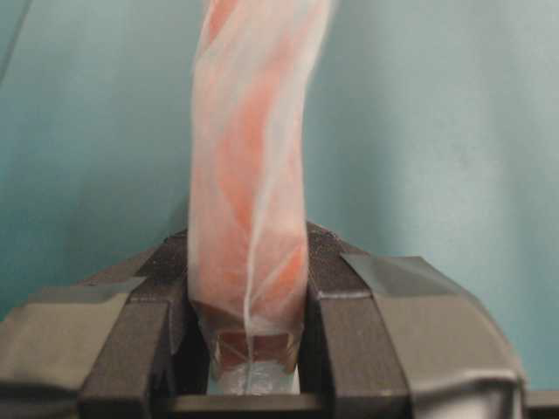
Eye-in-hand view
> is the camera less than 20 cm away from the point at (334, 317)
yes
